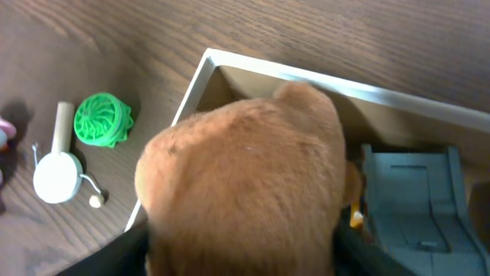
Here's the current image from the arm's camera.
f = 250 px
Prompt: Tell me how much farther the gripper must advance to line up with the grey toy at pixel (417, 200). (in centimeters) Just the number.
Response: 3.0

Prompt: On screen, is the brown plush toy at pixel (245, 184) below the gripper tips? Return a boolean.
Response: false

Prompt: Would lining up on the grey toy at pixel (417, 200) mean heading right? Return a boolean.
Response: true

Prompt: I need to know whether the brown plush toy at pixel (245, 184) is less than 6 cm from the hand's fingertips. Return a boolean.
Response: true

